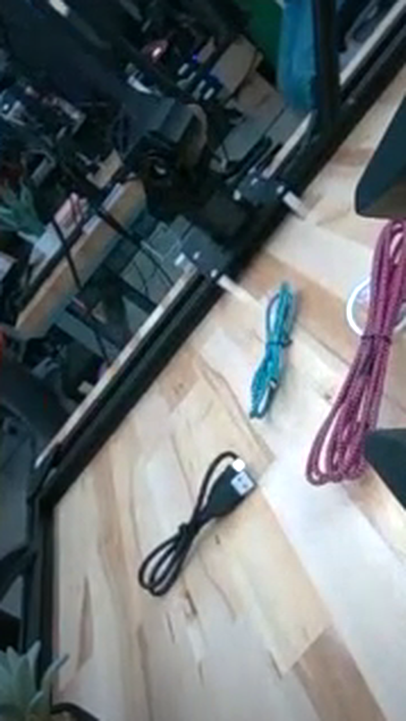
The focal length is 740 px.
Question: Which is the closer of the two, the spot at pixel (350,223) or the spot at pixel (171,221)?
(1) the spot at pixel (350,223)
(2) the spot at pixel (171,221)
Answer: (1) the spot at pixel (350,223)

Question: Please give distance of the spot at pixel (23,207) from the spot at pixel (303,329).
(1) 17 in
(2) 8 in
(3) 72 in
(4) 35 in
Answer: (3) 72 in

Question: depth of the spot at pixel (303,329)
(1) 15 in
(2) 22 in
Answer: (2) 22 in

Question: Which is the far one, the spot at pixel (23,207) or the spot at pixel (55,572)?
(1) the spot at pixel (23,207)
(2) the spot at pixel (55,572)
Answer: (1) the spot at pixel (23,207)

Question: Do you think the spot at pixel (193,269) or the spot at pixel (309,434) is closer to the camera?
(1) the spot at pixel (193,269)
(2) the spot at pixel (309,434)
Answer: (2) the spot at pixel (309,434)

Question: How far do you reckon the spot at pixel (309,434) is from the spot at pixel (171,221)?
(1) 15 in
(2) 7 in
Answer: (1) 15 in

